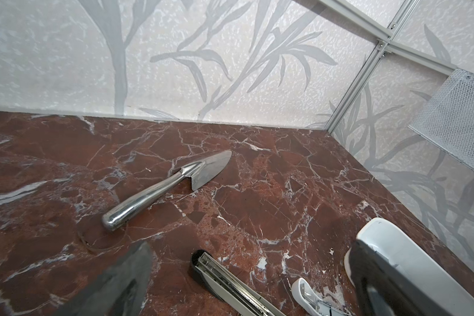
1. Are both of these false from the camera's view: 'the steel trowel is right of the gripper' and 'the gripper is left of the steel trowel'?
yes
2. If a gradient fades the image to black at its bottom edge, which of the steel trowel or the long grey stapler would be dimmed more?
the long grey stapler
